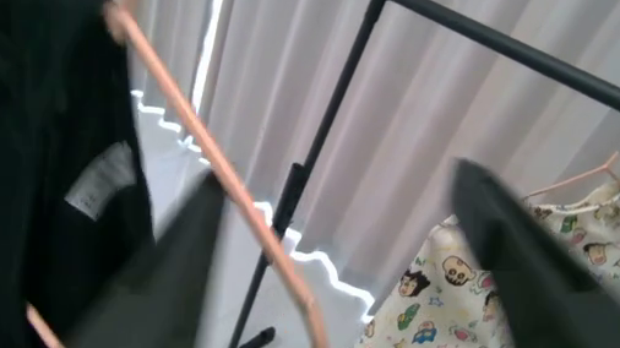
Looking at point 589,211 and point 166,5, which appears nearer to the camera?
point 589,211

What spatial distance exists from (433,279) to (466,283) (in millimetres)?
43

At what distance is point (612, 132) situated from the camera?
93.6 centimetres

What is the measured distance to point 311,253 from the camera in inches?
66.04

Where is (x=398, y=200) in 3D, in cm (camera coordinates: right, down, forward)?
(30.8, 9.1, 137.2)

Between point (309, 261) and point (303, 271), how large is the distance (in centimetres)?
6.9

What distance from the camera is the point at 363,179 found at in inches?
57.39

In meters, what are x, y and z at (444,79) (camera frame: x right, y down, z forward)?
(0.398, -0.282, 1.175)

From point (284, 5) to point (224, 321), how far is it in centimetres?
114.2

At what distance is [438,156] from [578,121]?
38.8 centimetres

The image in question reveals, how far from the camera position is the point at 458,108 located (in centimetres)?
116.8

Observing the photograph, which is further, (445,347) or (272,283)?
(272,283)

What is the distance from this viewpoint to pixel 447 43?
1140 millimetres

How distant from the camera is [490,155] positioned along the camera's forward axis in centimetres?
114.1

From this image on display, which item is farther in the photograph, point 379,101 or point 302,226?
point 302,226

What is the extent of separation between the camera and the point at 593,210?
528 millimetres

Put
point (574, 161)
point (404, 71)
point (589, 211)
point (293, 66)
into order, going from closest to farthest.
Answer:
point (589, 211)
point (574, 161)
point (404, 71)
point (293, 66)

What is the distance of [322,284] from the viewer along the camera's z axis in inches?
61.74

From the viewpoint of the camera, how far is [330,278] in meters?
1.607

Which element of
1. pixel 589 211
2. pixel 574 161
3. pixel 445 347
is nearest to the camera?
pixel 589 211

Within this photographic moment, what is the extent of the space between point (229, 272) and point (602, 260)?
3.805 feet

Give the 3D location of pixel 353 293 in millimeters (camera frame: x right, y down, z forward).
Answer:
(173, 477, 1569)

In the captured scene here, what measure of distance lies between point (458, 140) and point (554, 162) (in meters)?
0.261
